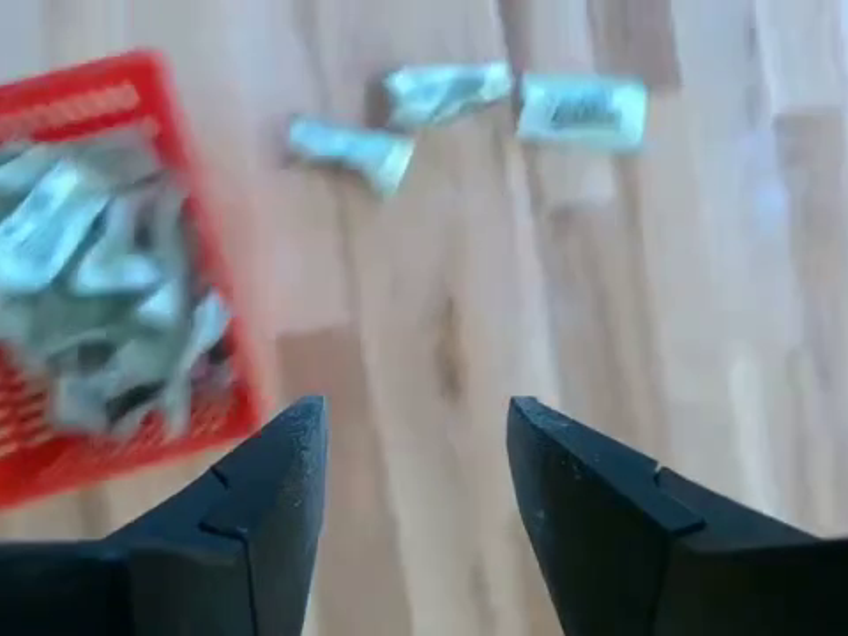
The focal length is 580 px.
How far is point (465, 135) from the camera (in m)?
0.279
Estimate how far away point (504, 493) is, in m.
0.276
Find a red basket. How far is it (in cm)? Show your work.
Position in the image: (25, 461)
Edges: (12, 84), (120, 472)
Apparent span = √((120 - 12)² + (472 - 84)²) = 403 px
Actual span ≈ 15.1 cm
Distance from the camera = focal length · actual span / apparent span = 580 · 15.1 / 403 = 21.7 cm
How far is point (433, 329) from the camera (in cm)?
27.6
